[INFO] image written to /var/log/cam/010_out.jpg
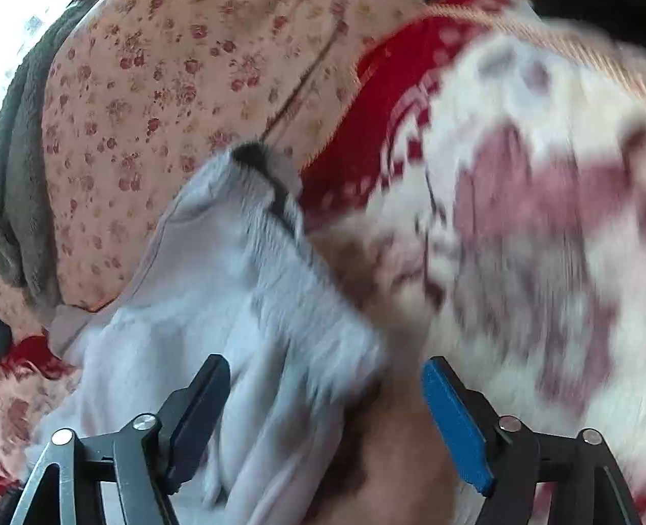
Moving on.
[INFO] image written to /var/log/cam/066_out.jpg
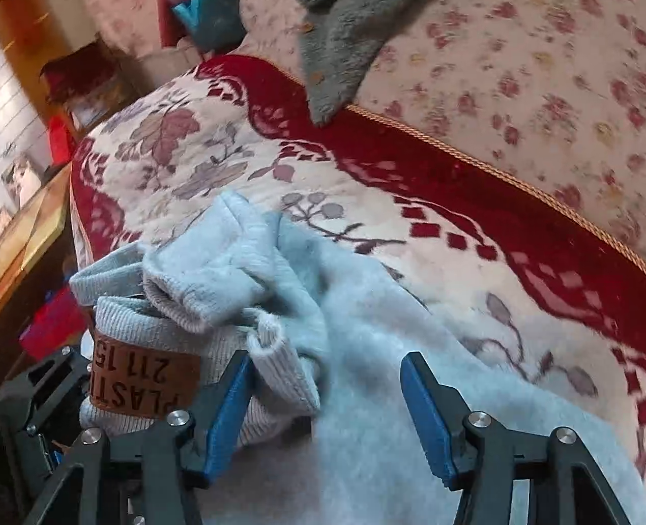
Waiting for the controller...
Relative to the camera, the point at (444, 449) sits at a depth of 6.6 centimeters.
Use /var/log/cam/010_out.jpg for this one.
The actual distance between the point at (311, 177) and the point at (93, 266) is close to 49.8 centimeters.
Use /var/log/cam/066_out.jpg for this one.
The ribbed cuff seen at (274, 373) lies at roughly 11.1 centimeters from the camera.
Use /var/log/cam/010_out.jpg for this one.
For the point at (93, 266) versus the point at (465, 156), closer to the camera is the point at (465, 156).
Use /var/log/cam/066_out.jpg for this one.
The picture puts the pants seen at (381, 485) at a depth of 11.5 centimeters.
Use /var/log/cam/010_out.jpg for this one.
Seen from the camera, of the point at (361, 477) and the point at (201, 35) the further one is the point at (201, 35).
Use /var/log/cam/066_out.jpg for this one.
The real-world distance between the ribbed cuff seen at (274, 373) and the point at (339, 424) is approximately 4.7 centimeters.
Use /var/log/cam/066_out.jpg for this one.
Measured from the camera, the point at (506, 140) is 28.2 centimeters away.
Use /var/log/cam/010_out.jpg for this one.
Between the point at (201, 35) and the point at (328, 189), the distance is 36.1 centimeters.
